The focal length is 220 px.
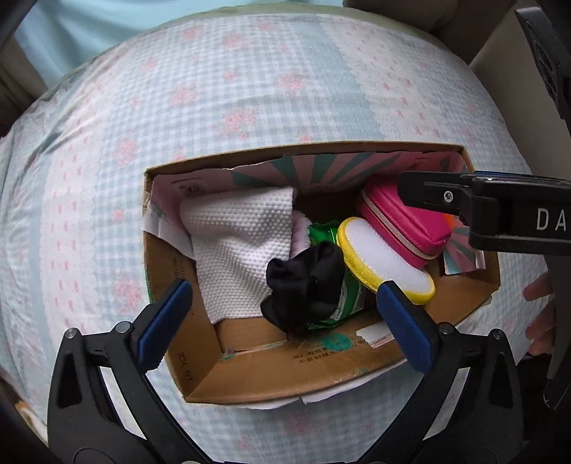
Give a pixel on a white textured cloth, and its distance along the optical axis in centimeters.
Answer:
(236, 246), 18.2 centimeters

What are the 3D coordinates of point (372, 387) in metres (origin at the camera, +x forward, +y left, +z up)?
(0.200, -0.108, -0.212)

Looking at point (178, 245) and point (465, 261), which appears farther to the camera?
point (465, 261)

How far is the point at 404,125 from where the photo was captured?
0.959ft

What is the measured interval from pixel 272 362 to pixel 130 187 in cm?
26.4

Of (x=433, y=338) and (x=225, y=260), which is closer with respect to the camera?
(x=433, y=338)

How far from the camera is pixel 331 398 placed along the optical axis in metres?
0.20

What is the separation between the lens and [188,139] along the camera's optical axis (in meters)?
0.26

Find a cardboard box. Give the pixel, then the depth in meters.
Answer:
[250,371], 0.145 meters

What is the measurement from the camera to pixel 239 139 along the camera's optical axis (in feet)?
0.85

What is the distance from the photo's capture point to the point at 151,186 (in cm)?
13.9

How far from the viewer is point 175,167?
14.3 cm

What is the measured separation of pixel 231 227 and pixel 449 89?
1.793ft

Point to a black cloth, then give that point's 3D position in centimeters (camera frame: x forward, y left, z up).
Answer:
(307, 282), at (14.9, -1.5, -4.4)

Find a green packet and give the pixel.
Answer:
(343, 296)

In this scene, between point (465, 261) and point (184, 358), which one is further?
point (465, 261)

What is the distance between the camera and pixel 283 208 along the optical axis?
17.0cm

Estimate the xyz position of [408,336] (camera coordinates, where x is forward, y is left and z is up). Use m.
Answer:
(0.074, -0.053, -0.051)

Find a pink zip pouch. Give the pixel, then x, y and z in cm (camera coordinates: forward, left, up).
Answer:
(400,225), at (17.3, -9.9, -0.6)

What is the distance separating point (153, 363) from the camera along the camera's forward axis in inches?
2.54

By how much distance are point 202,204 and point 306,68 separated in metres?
0.29

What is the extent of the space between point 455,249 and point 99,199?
477mm
